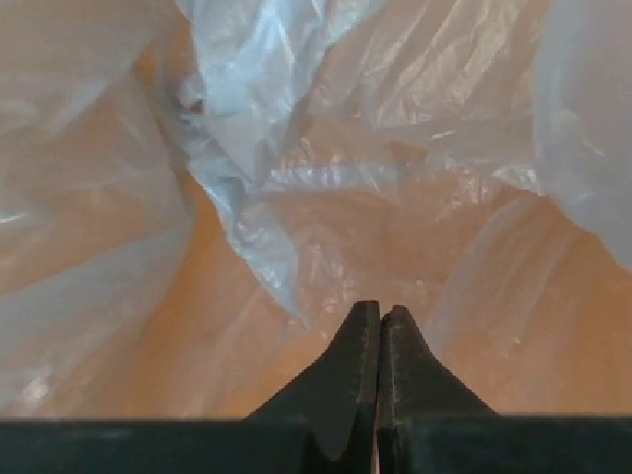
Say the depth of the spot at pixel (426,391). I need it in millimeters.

88

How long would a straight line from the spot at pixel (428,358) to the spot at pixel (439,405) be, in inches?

0.8

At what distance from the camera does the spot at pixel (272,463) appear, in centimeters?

3.4

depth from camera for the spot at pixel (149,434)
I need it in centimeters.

3.5

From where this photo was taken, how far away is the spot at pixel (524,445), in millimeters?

32

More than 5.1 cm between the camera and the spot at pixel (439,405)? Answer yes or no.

Yes.

